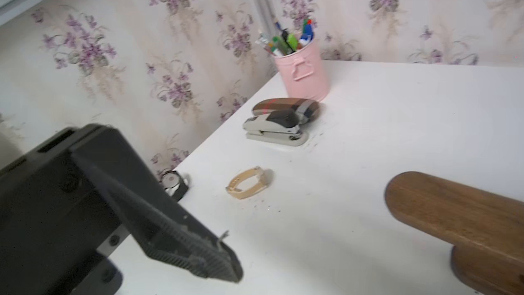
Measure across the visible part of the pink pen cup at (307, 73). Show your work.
Physical size ≈ 8.1 cm
Edge pixels: (284, 83), (322, 67)
Size in the image = sqrt((322 - 284)^2 + (83 - 67)^2) = 41 px
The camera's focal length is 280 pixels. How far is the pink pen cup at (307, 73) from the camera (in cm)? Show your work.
Depth = focal length * physical size / size in the image = 280 * 8.1 / 41 = 55.3 cm
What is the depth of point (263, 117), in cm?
56.8
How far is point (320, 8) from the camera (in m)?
0.670
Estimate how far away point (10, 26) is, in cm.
49.0
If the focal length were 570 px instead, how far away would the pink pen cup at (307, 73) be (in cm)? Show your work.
Depth = focal length * physical size / size in the image = 570 * 8.1 / 41 = 112.6 cm
